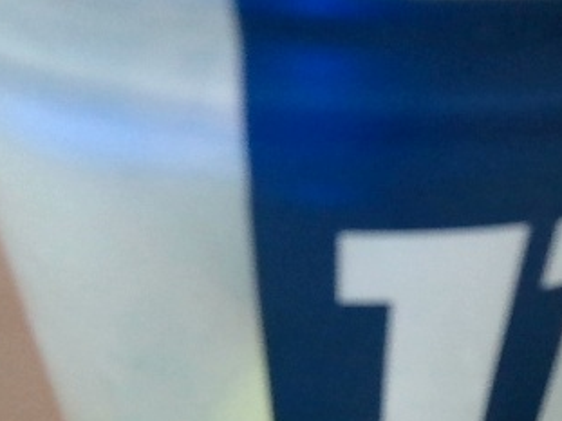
The can at (391, 266) and the surface at (418, 214): distance? No need to be exact.
approximately 6 mm

What distance is the can at (391, 266) from the camera at? No need to be exact.
approximately 71 mm

How far does the surface at (418, 214) lie from the point of view of this shot? No need to be exact.
approximately 70 mm

Distance of the surface at (503, 37) from the lens? No need to be exact.
approximately 68 mm

Distance between the surface at (293, 228) and the surface at (367, 125) please
No need to be exact.
approximately 13 mm

Estimate the distance that separates the surface at (459, 288) and the surface at (503, 37). No need to be exact.
approximately 26 mm

